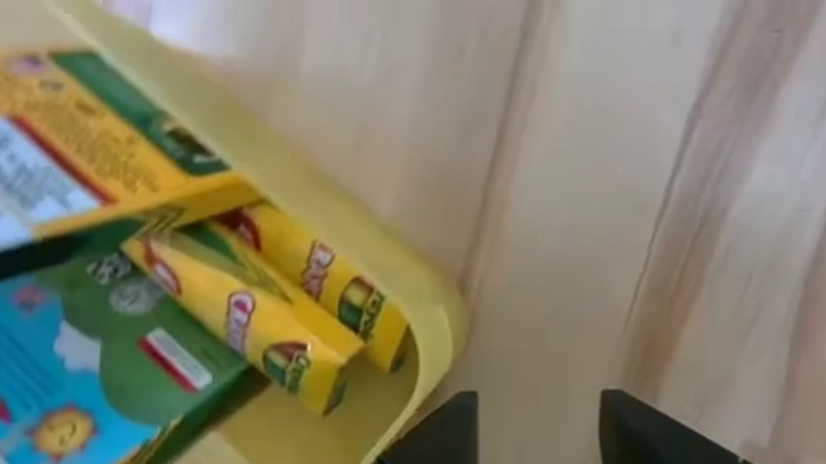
**Question:** How much more forward travel do the fingers need to be level with the green-and-white packet at [41, 403]? Use centimeters.
**Answer:** about 3.3 centimetres

**Question:** how far do I still have to push forward to be even with the yellow box at [57, 146]
Use centimeters.
**Answer:** about 4.3 centimetres

**Question:** which way to nudge the arm for the green-and-white packet at [41, 403], left or right
**Answer:** left

**Question:** In which lateral direction, left or right, does the yellow box at [57, 146] sit relative to the gripper?
**Answer:** left

**Question:** Give the up/down error between the gripper's forward axis and the yellow box at [57, 146], measured in the wrist camera view. Use centimeters.
**Answer:** 4.8 centimetres up

